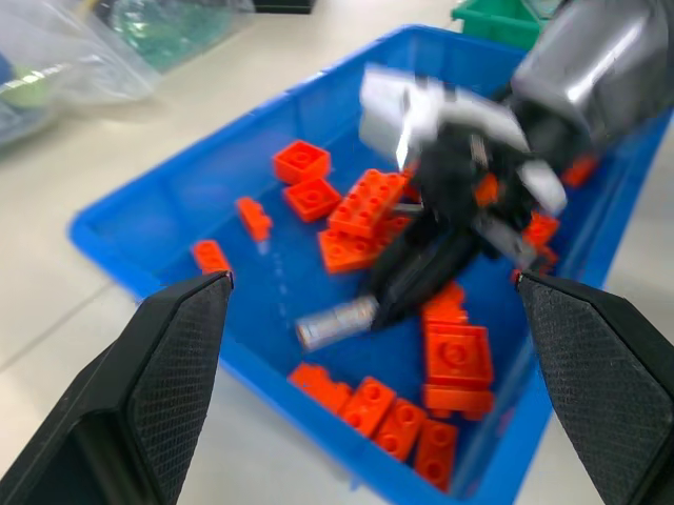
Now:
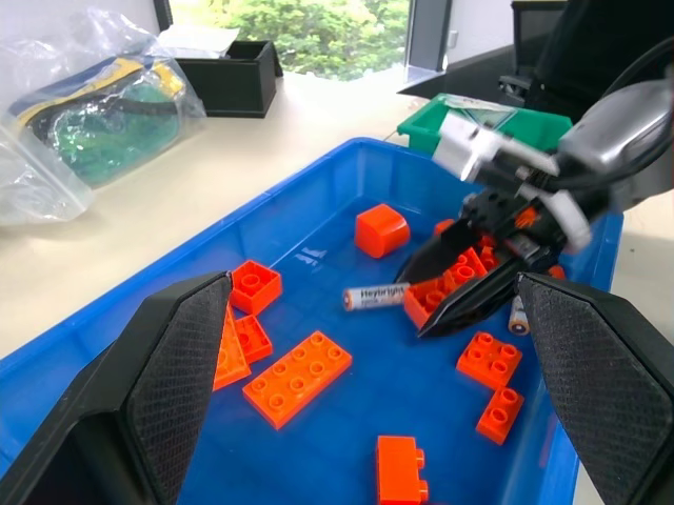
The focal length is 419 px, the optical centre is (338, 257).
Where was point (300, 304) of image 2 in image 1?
[351, 176]
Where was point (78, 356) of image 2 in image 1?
[165, 197]
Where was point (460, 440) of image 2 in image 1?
[494, 285]
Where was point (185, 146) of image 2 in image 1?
[235, 41]
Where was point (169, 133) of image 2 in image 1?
[219, 25]
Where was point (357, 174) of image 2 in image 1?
[407, 62]
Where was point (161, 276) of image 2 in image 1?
[231, 135]
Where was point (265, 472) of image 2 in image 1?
[323, 299]
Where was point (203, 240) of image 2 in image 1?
[266, 107]
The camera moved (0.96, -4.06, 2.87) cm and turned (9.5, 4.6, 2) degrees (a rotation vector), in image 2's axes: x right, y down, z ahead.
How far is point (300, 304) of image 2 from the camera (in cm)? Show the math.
Same point in image 1: (351, 176)
Lens distortion: small
With the camera's turn undone = (351, 176) rotated by (-9.5, -4.6, -2) degrees = (316, 247)
Shift in y = 247 - 304 = -57 px
Pixels from centre = 247 - 257 = -10 px
Depth = (focal length × move down - pixels from centre × move ahead) / shift = (419 × (-4.06) - (-10) × 2.87) / (-57) = (-1701.14 - (-28.7)) / (-57) = -1672.44 / (-57) = 29.3 cm
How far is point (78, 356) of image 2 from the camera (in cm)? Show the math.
Same point in image 1: (165, 197)
Lens distortion: small
With the camera's turn undone = (165, 197) rotated by (-9.5, -4.6, -2) degrees = (125, 273)
Shift in y = 273 - 356 = -83 px
Pixels from centre = 273 - 257 = 16 px
Depth = (focal length × move down - pixels from centre × move ahead) / shift = (419 × (-4.06) - 16 × 2.87) / (-83) = (-1701.14 - 45.92) / (-83) = -1747.06 / (-83) = 21.0 cm
